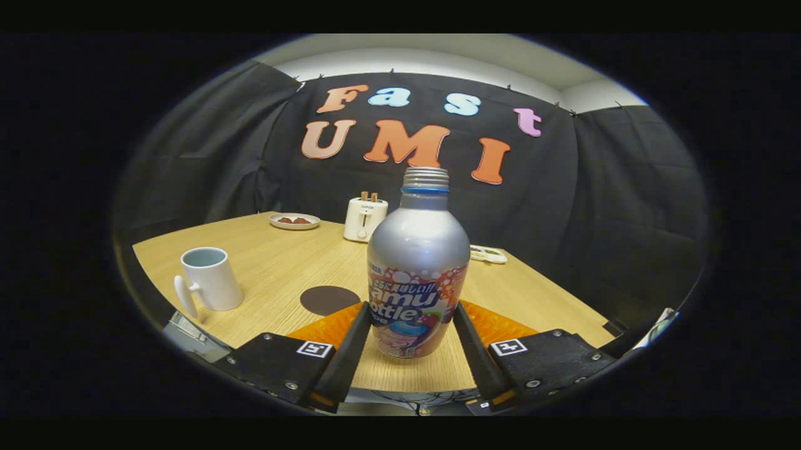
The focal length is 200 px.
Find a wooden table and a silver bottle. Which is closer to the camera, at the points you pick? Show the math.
Wooden table: pixel (275, 262), depth ≈ 35.8 cm
Silver bottle: pixel (418, 262), depth ≈ 10.6 cm
Comparison: 10.6 < 35.8
Closer: silver bottle
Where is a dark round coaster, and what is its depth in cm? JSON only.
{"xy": [330, 300], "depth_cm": 27.7}
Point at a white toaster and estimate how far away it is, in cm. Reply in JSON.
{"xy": [365, 219], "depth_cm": 62.7}
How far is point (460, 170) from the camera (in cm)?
79.7
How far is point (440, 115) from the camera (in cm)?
76.8
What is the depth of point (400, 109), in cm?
79.4
